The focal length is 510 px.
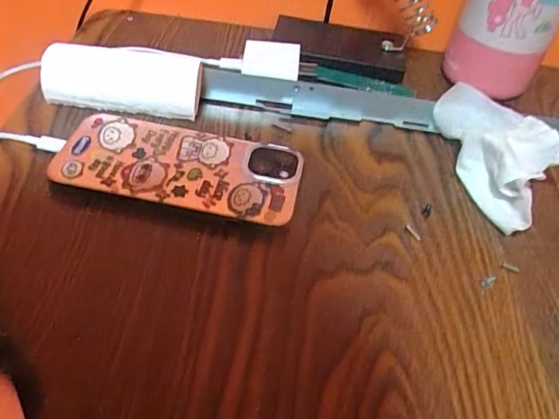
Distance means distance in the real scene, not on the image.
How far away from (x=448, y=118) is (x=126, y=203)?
0.23 metres

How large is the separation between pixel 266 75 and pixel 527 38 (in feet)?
0.61

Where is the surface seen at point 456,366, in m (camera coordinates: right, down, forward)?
(0.083, 0.074, 0.242)

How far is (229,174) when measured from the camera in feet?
0.98

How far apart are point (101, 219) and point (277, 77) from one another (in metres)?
0.17

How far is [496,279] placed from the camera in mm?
280

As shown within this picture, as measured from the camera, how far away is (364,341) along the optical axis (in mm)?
242

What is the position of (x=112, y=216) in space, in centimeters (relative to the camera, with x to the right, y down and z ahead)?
(-9.4, 0.4, 28.2)

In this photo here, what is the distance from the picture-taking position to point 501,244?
301 mm

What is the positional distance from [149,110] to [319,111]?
0.12 metres

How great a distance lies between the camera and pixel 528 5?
13.87 inches

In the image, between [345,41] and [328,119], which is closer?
[328,119]

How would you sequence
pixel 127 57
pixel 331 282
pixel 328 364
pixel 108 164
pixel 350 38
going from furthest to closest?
1. pixel 350 38
2. pixel 127 57
3. pixel 108 164
4. pixel 331 282
5. pixel 328 364

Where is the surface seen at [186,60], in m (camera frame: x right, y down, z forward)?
(-0.066, -0.106, 0.355)

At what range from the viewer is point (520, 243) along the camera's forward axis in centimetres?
30.2

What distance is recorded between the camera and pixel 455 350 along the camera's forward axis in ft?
0.81

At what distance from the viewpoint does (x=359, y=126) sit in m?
0.37

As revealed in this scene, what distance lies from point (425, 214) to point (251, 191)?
106mm

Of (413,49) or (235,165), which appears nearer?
(235,165)

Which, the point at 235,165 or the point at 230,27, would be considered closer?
the point at 235,165

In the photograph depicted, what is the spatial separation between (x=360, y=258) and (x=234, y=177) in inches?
3.40

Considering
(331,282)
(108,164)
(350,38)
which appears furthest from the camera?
(350,38)

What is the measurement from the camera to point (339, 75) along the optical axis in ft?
1.28
